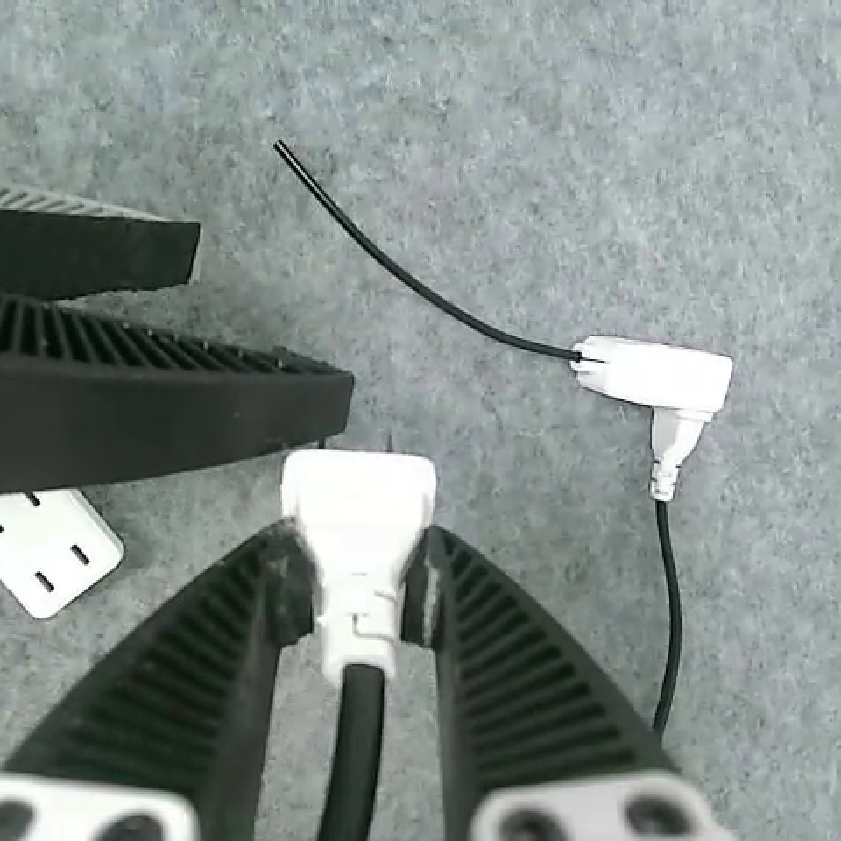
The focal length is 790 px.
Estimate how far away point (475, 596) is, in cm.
11.2
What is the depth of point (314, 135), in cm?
26.9
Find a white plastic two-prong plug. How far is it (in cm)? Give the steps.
Pixel: (356, 507)
Edges: (359, 452), (359, 663)
Apparent size = 663 - 452 = 211 px
Real size ≈ 3.2 cm
Depth = focal length × real size / apparent size = 790 × 3.2 / 211 = 12.0 cm
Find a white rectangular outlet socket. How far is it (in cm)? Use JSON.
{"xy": [49, 547], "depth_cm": 22.7}
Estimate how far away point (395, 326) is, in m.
0.278
